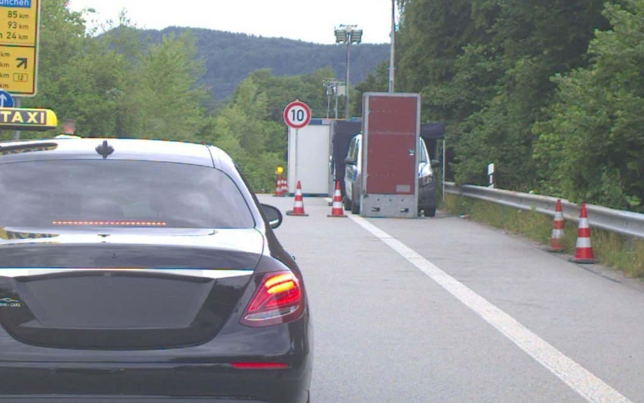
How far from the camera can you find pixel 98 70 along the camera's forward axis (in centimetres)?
6646

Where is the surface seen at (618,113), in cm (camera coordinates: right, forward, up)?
(418, 3010, 123)

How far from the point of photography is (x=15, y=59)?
183 feet

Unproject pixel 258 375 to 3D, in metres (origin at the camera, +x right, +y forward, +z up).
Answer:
(-0.26, 8.60, -0.70)

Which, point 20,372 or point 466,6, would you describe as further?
point 466,6

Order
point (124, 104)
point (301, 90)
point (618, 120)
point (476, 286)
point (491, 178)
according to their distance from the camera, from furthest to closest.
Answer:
point (124, 104) > point (491, 178) > point (301, 90) > point (618, 120) > point (476, 286)

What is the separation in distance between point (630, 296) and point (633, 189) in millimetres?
7865

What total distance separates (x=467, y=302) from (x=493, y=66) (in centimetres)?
4269

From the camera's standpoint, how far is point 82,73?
215ft

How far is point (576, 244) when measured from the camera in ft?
103

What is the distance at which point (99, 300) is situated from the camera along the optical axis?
8631 mm

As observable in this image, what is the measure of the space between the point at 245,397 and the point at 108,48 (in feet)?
199

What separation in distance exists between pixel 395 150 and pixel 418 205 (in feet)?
4.23

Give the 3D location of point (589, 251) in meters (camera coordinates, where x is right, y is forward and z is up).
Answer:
(3.82, 30.53, -0.70)

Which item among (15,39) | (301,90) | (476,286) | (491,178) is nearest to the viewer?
(476,286)

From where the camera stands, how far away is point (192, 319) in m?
8.58

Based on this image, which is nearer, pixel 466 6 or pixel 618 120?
pixel 618 120

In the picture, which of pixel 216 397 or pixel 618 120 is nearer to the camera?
pixel 216 397

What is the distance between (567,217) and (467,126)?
1069 inches

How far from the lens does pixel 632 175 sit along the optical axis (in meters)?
29.9

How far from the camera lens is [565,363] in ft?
48.6

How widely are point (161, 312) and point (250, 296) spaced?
368mm

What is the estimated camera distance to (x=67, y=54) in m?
69.0
